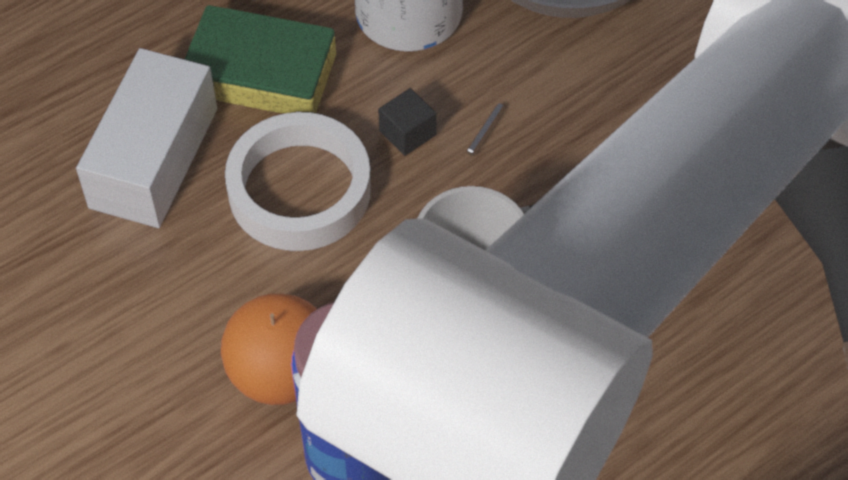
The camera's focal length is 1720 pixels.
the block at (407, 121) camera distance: 117.6 centimetres
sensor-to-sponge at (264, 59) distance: 120.5 centimetres
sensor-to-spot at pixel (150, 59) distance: 118.0 centimetres
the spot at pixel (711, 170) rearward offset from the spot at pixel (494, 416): 10.4 centimetres
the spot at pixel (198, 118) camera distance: 118.3 centimetres
